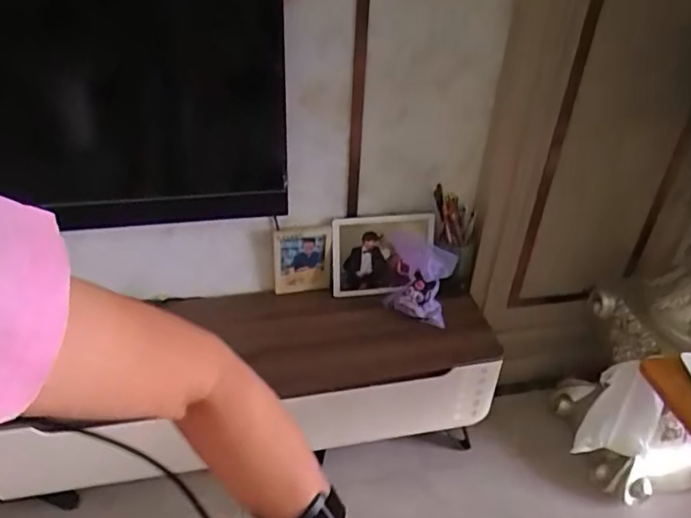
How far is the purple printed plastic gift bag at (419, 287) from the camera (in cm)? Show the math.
Edges: (424, 238), (408, 315)
True size ≈ 20.9 cm
Apparent size = √((424 − 408)² + (315 − 238)²) = 79 px
Focal length ≈ 570 px
Depth = focal length × true size ÷ apparent size = 570 × 20.9 ÷ 79 = 150.8 cm
